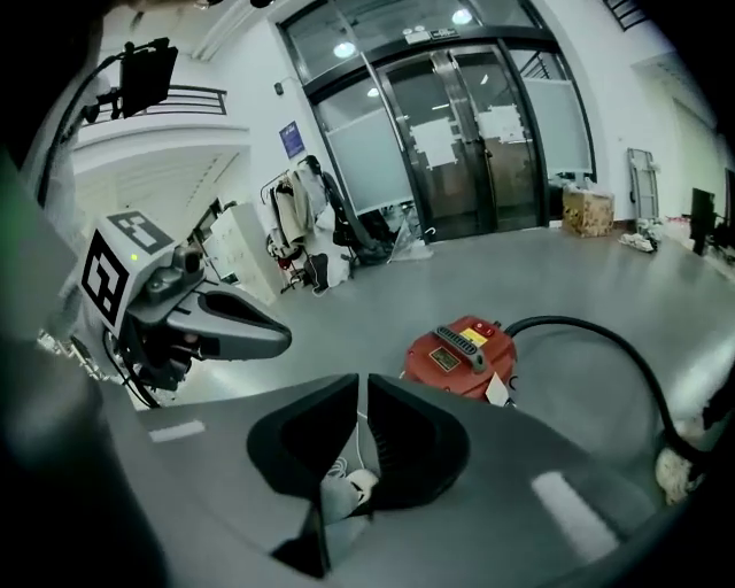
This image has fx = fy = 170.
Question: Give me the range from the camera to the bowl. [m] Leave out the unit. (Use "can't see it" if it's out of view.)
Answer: can't see it

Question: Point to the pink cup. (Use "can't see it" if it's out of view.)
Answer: can't see it

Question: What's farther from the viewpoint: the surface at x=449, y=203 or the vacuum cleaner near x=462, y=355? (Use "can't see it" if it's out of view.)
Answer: surface at x=449, y=203

